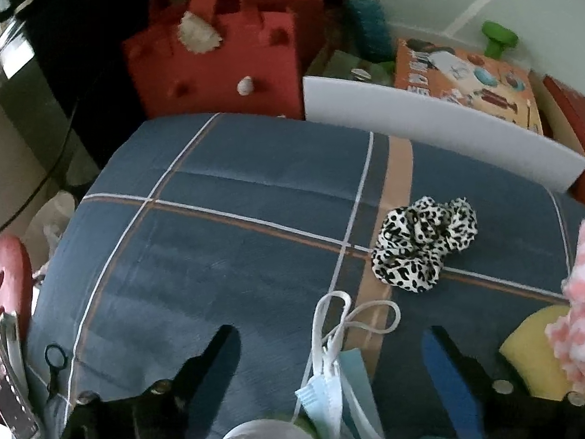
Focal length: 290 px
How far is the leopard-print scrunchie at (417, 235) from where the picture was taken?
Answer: Close to 212 mm.
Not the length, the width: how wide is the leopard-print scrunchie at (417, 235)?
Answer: Somewhere near 55 mm.
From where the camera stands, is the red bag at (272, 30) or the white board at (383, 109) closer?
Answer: The red bag sits closer.
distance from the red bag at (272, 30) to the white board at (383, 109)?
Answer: Estimated: 162 mm.
